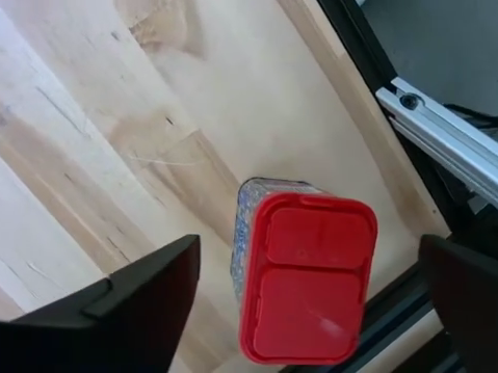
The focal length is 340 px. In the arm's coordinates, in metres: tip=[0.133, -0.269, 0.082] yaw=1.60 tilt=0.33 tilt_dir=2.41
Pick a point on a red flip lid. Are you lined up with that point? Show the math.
Red flip lid: pixel (305, 274)
Where the gripper would land: (303, 238)
Gap right in the image ≈ 0.002 m
Gap up in the image ≈ -0.014 m
Image right, in the arm's axes = (cos(yaw), sin(yaw)) = (cos(1.60), sin(1.60)) = (-0.029, 1.000)
Image up, in the arm's axes = (-sin(yaw), cos(yaw)) = (-1.000, -0.029)
Move = gap right · image right + gap up · image up = 0.002 · (-0.029, 1.000) + (-0.014) · (-1.000, -0.029) = (0.014, 0.002) m
Target = tip + move = (0.133, -0.269) + (0.014, 0.002) = (0.147, -0.267) m
Length of the move = √(0.014² + 0.002²) = 0.014 m
Lined up (within 0.02 m)? 0.014 < 0.02, so yes
